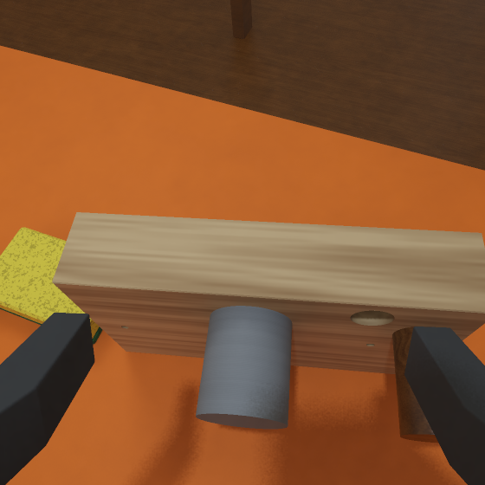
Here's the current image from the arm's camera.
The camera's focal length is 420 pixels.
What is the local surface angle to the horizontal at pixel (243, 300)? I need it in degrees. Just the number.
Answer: 89
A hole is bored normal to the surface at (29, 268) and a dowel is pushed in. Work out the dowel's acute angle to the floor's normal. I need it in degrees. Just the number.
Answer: 0
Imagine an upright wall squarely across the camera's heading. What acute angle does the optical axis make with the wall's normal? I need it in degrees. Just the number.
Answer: 60
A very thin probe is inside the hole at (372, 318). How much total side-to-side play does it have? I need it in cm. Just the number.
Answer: 1.9
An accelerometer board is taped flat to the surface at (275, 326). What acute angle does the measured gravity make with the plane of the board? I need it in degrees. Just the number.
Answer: 51
